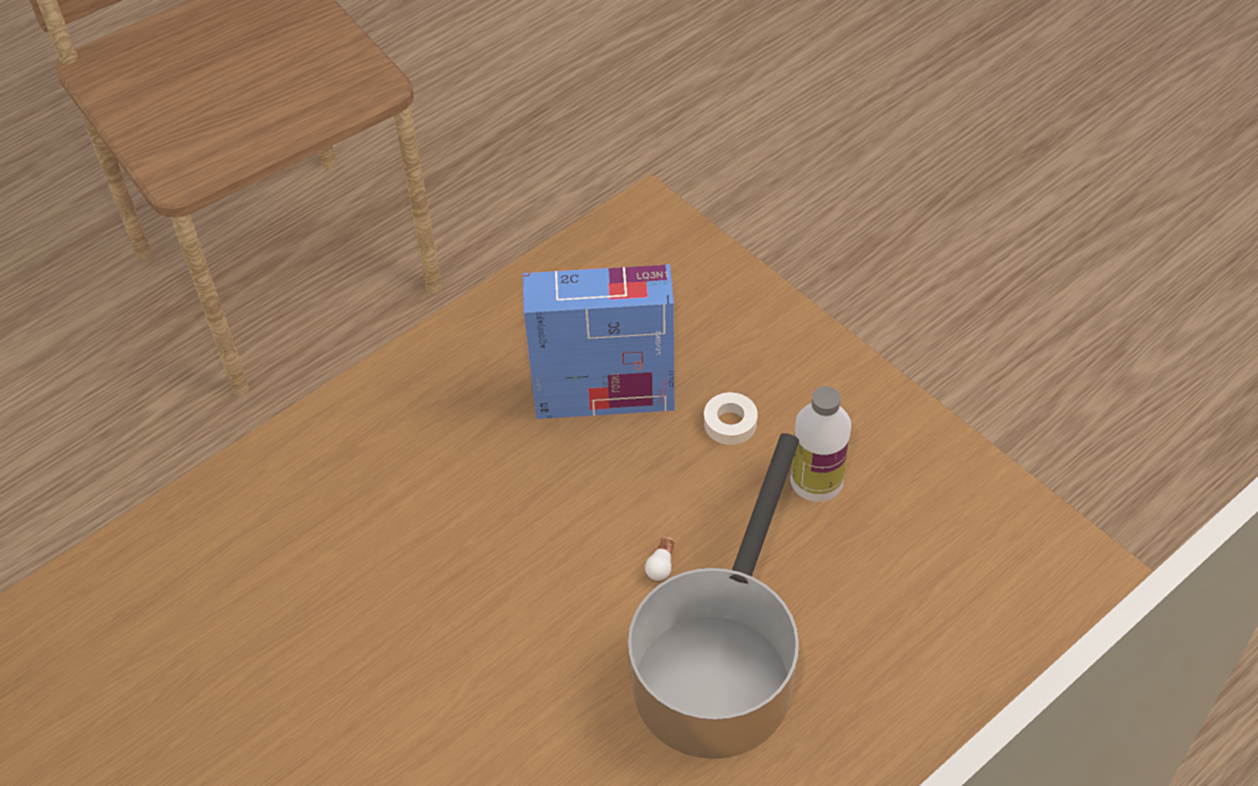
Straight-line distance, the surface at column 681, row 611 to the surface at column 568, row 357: 1 ft.
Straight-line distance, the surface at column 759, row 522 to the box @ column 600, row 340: 1 ft.
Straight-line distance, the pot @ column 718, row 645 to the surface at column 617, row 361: 1 ft.
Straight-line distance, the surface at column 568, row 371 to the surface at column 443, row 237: 4 ft.
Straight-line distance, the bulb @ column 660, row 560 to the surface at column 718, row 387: 1 ft.
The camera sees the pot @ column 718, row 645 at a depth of 6 ft.
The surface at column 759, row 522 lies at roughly 6 ft from the camera.
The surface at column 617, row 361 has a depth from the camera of 6 ft.
